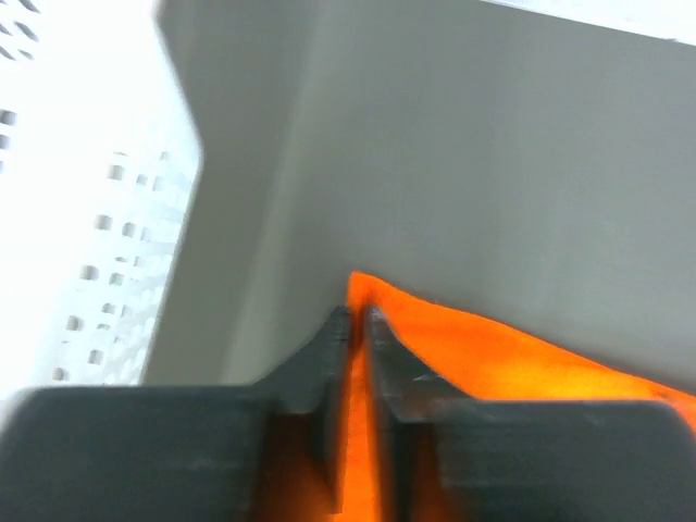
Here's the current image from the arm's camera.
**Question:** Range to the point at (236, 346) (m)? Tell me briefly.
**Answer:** About 0.155 m.

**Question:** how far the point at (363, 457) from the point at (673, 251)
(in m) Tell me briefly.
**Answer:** My estimate is 0.129 m.

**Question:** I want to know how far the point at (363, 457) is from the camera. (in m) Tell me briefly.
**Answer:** Close to 0.149 m.

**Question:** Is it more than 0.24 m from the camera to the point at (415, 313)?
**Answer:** Nope.

